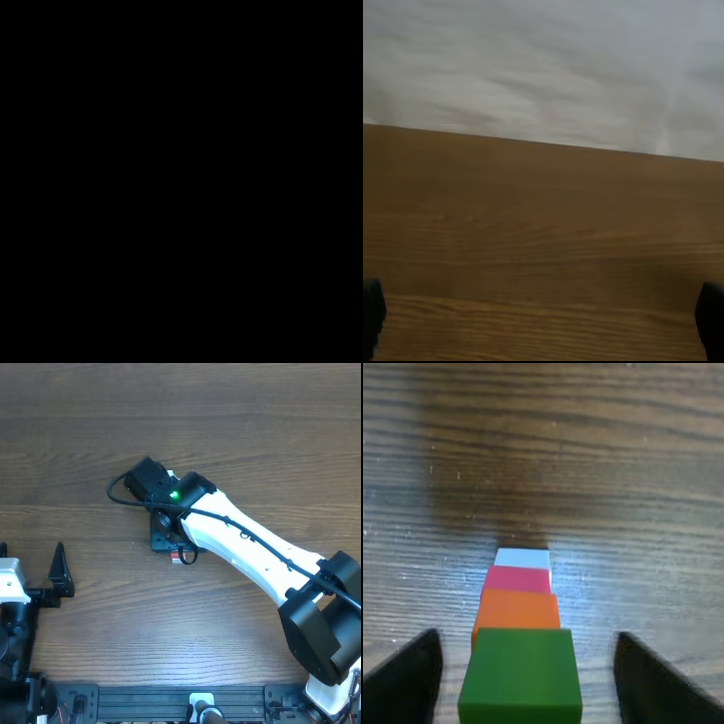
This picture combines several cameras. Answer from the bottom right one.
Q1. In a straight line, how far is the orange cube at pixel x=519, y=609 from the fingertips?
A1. 0.012 meters.

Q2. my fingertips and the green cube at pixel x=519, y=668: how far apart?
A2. 0.024 meters.

